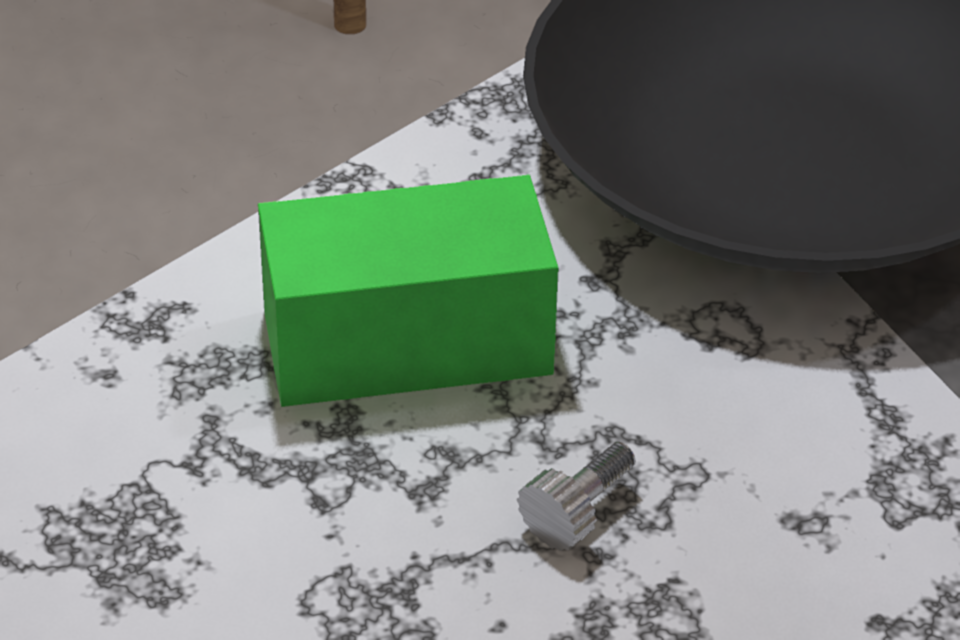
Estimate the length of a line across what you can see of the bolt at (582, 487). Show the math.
Real size ≈ 3.3 cm
Edges: (531, 530), (629, 448)
Size in pixels = √((629 − 531)² + (530 − 448)²) = 128 px
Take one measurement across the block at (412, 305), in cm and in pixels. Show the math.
Real size ≈ 5.3 cm
Edges: (400, 188), (422, 390)
Size in pixels = √((422 − 400)² + (390 − 188)²) = 203 px
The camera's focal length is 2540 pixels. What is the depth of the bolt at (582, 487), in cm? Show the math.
Distance from the camera = focal length × real size / size in pixels = 2540 × 3.3 / 128 = 65.5 cm
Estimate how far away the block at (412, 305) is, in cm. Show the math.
Distance from the camera = focal length × real size / size in pixels = 2540 × 5.3 / 203 = 66.3 cm
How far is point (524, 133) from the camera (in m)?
0.75
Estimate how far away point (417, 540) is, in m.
0.63
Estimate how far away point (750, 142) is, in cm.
73.8
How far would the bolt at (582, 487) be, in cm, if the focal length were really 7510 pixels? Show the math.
Distance from the camera = focal length × real size / size in pixels = 7510 × 3.3 / 128 = 193.6 cm
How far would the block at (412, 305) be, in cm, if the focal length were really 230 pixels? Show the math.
Distance from the camera = focal length × real size / size in pixels = 230 × 5.3 / 203 = 6.0 cm
